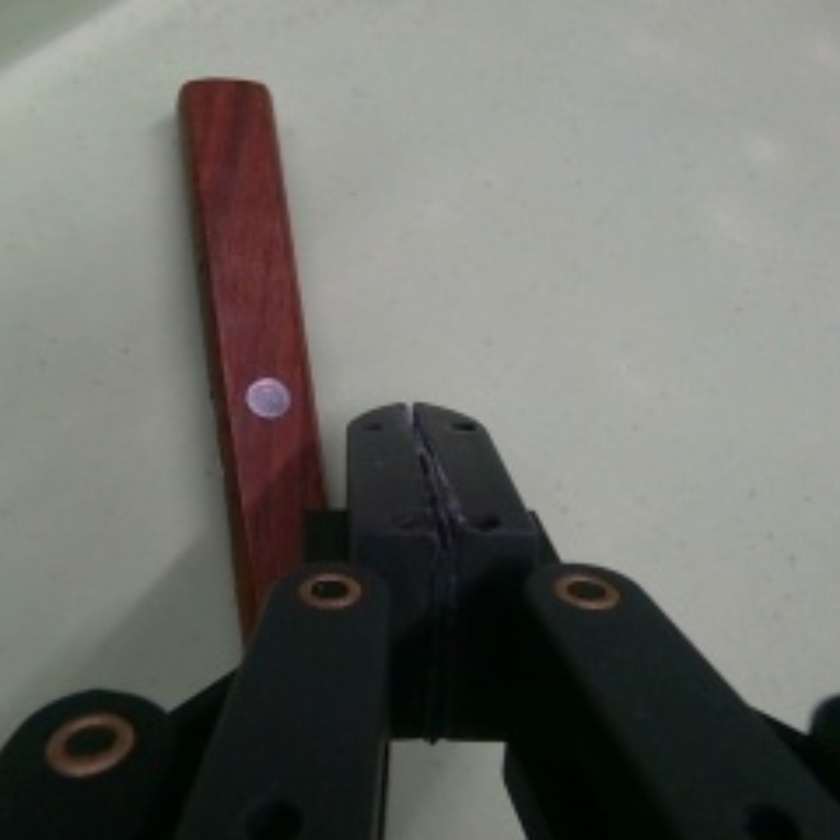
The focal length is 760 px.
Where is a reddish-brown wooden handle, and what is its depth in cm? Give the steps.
Pixel: (253, 369)
Endpoints: (212, 362), (306, 350)
Size in pixels = √((306 - 212)² + (362 - 350)²) = 95 px
Actual size ≈ 1.5 cm
Distance from the camera = focal length × actual size / size in pixels = 760 × 1.5 / 95 = 12.0 cm
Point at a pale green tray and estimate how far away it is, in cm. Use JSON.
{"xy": [740, 264], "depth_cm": 15.0}
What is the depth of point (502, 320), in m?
0.134
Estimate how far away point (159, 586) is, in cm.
10.5
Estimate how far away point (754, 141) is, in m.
0.167
